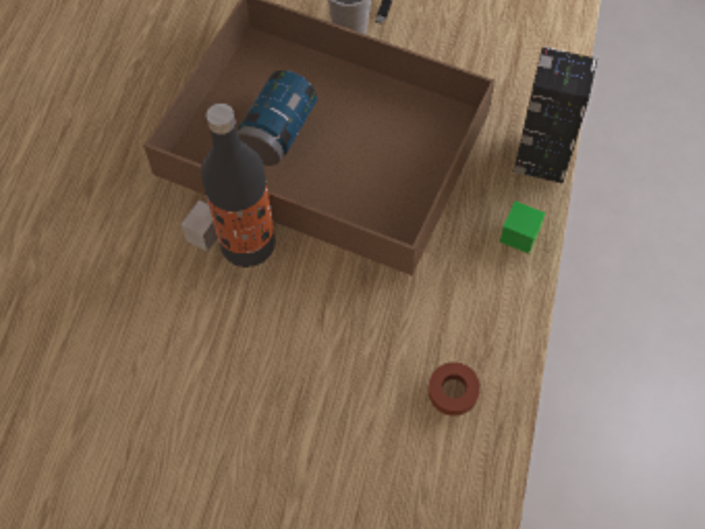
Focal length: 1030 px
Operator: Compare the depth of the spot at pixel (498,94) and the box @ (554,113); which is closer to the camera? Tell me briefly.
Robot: The box @ (554,113) is nearer the lens.
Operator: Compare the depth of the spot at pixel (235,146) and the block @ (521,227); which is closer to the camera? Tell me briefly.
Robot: The spot at pixel (235,146) is nearer the lens.
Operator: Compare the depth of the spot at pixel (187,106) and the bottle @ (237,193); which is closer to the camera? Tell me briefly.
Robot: The bottle @ (237,193) is nearer the lens.
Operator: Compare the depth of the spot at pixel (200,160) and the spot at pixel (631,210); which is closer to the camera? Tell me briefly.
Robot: The spot at pixel (200,160) is nearer the lens.
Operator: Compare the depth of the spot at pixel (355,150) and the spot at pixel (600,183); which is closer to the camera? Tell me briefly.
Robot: The spot at pixel (355,150) is nearer the lens.
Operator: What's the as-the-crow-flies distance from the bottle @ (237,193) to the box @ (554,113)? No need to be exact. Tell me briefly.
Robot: The distance is about 0.4 m.
